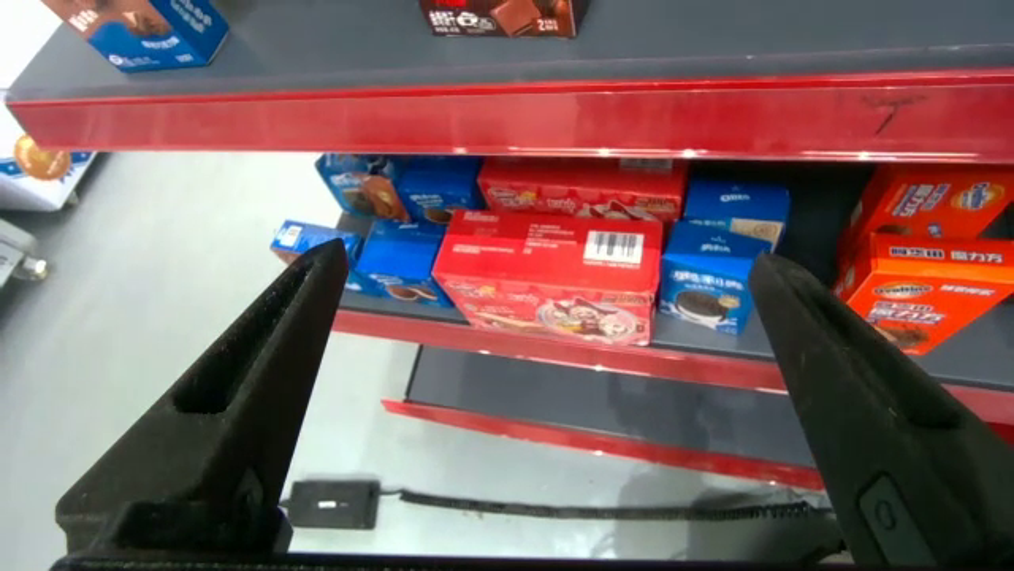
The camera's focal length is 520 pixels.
How far from the camera would you say the red carton seen at (541, 275) is? In m, please.
=> Around 0.541 m
I'm curious how long the red carton seen at (541, 275) is. In m, please.
=> Around 0.238 m
How far away from the viewer does the grey shelf board seen at (308, 45) sit? In m, please.
=> Around 0.337 m
